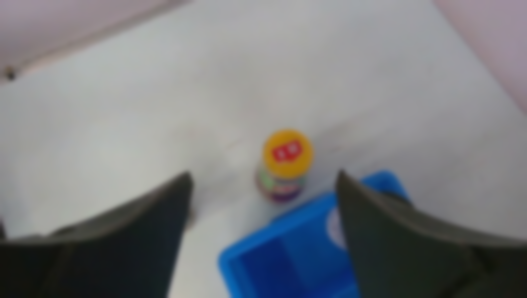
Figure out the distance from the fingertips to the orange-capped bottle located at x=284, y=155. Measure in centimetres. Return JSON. {"answer_cm": 3.0}
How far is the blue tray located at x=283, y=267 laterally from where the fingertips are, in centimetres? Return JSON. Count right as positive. {"right_cm": 2.3}
